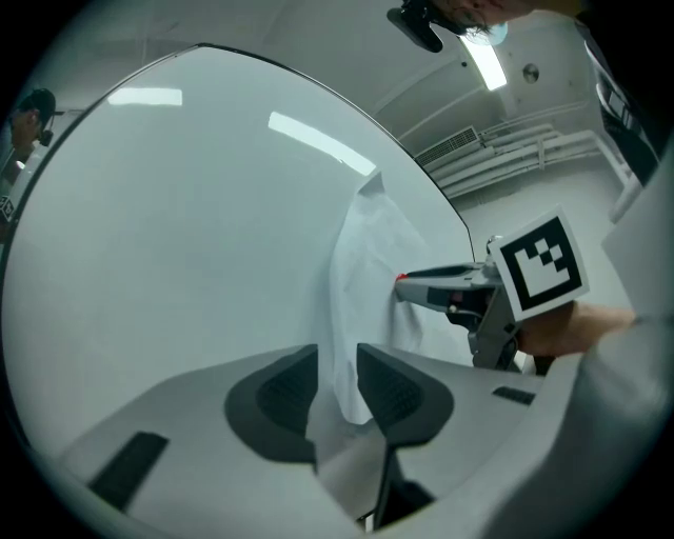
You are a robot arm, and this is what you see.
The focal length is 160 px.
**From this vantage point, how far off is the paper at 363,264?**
181 mm

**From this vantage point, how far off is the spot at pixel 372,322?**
172 mm

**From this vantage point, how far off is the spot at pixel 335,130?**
212 mm

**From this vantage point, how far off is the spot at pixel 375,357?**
87 mm

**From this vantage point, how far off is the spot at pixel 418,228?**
290 mm

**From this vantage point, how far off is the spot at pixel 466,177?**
1308 mm

